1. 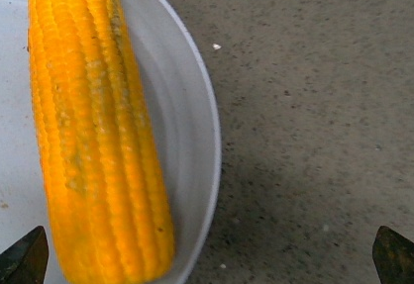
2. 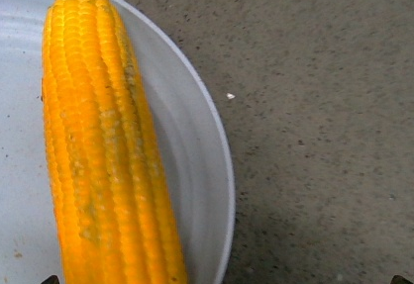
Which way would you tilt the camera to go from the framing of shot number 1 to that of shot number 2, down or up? Up
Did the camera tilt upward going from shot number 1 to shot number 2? Yes
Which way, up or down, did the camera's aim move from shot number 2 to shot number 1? Down
